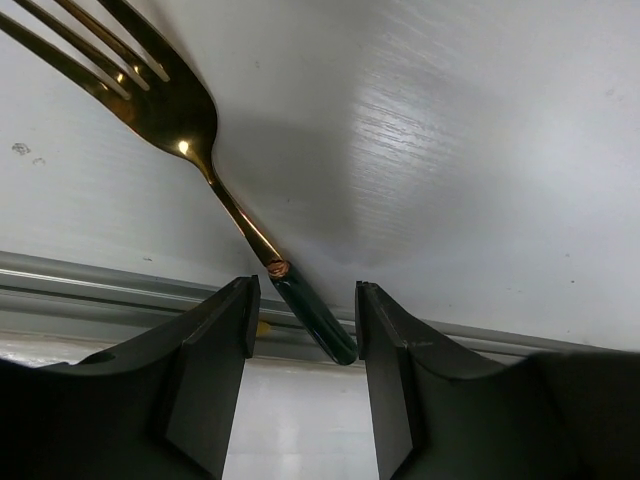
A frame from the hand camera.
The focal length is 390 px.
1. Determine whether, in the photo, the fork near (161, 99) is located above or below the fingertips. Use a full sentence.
The fork near (161, 99) appears above the fingertips in the photo.
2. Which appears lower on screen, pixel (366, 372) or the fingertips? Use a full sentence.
Pixel (366, 372) is lower in the picture.
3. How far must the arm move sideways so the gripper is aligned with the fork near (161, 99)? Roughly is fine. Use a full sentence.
The left-right offset of the fork near (161, 99) with respect to the end effector is 3 centimetres left.
